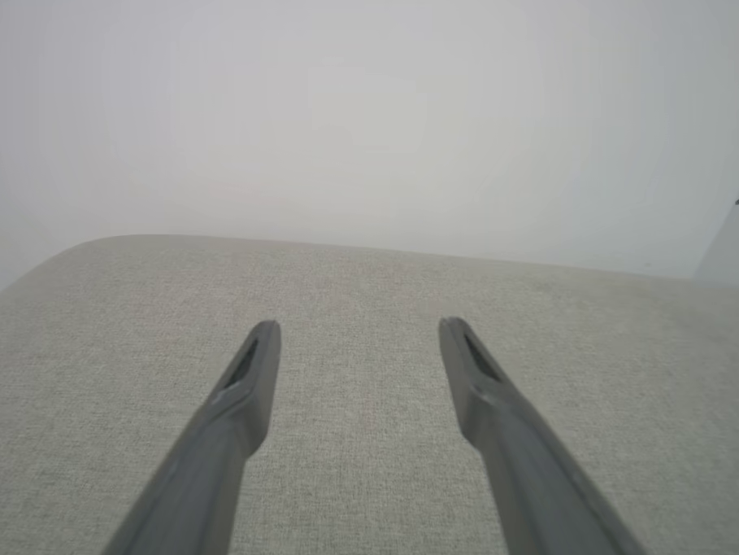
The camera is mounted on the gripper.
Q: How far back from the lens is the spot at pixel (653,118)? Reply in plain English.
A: From the lens, the spot at pixel (653,118) is about 635 mm away.
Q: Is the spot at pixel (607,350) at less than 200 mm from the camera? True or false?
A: false
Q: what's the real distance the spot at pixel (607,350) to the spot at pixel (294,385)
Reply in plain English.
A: A straight line from the spot at pixel (607,350) to the spot at pixel (294,385) would be 272 mm long.
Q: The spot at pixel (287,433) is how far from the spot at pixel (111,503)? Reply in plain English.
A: The 3D distance between the spot at pixel (111,503) and the spot at pixel (287,433) comes to 99 mm.
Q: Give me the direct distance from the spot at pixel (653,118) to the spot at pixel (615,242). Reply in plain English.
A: The straight-line distance between the spot at pixel (653,118) and the spot at pixel (615,242) is 221 mm.
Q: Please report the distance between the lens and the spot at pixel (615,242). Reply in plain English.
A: The spot at pixel (615,242) is at a depth of 748 mm.
